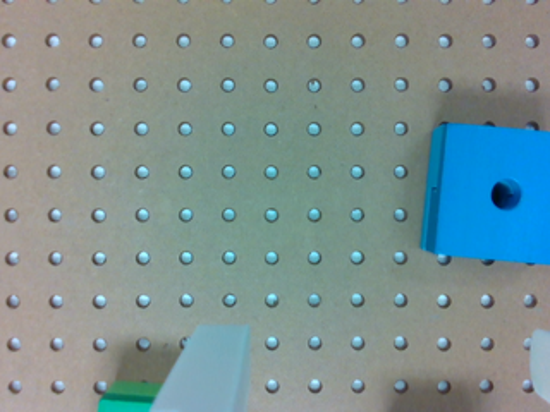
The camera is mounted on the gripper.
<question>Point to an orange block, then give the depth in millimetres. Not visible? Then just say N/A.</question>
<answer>N/A</answer>
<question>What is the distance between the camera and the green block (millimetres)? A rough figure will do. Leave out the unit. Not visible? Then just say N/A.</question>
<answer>289</answer>
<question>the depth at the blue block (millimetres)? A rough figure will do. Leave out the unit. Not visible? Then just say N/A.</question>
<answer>281</answer>
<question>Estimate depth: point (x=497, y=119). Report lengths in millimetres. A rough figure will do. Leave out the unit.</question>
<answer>309</answer>
